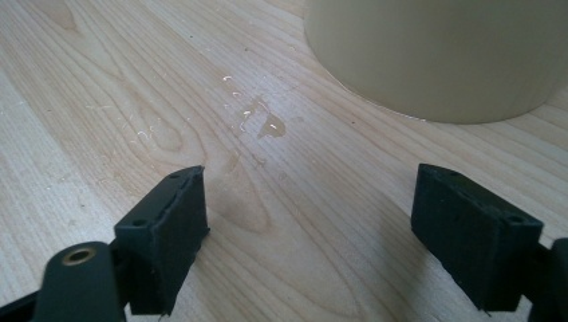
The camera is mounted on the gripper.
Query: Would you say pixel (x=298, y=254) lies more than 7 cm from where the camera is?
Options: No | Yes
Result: Yes
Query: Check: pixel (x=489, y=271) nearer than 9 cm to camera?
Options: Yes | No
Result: Yes
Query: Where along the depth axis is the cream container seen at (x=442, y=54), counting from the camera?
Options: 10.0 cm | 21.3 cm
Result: 10.0 cm
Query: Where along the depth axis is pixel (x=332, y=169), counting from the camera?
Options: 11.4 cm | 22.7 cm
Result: 11.4 cm
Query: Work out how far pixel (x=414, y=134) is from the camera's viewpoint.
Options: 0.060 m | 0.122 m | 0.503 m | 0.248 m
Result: 0.122 m
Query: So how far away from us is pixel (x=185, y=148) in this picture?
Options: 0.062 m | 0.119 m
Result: 0.119 m
